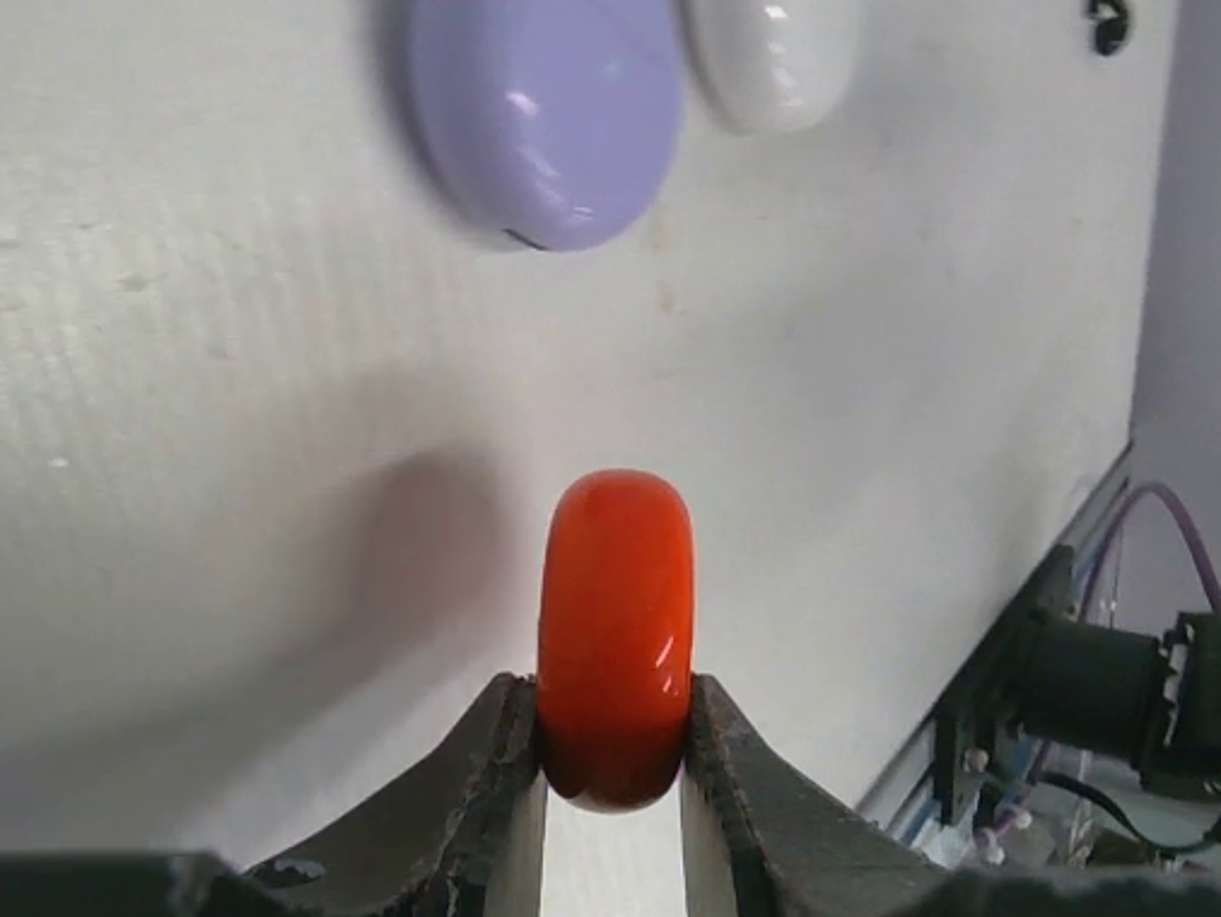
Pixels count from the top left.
need width of the small orange earbud located at (616, 621)
Give it in centimeters. Answer: 1.9 centimeters
What's the physical length of the small orange earbud located at (616, 621) (centimeters)? Answer: 4.5 centimeters
What's the as-the-crow-flies distance from the small orange earbud located at (616, 621) to the purple case located at (546, 85) (centimeters)? Answer: 7.5 centimeters
